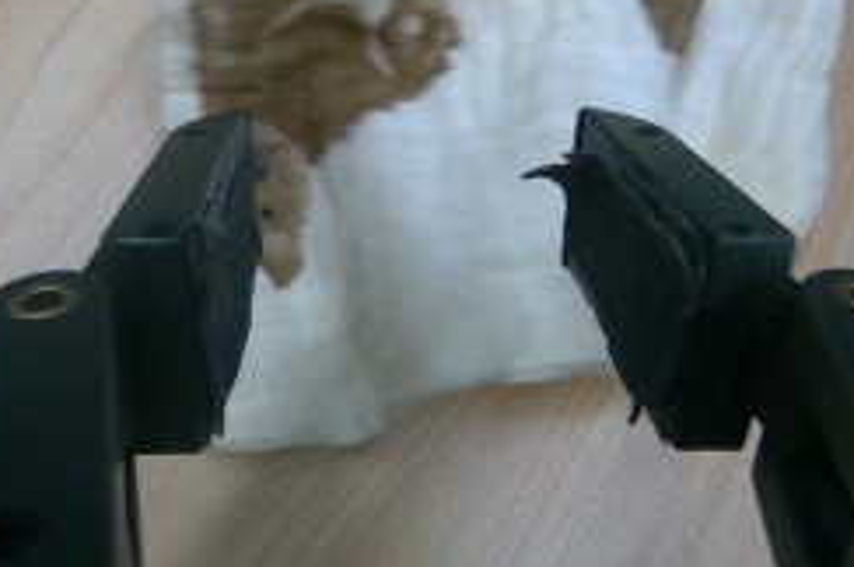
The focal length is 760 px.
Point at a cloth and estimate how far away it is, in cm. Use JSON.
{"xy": [372, 29], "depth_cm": 14.5}
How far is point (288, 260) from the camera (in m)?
0.136
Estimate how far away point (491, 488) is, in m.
0.133
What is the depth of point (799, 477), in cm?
6.6
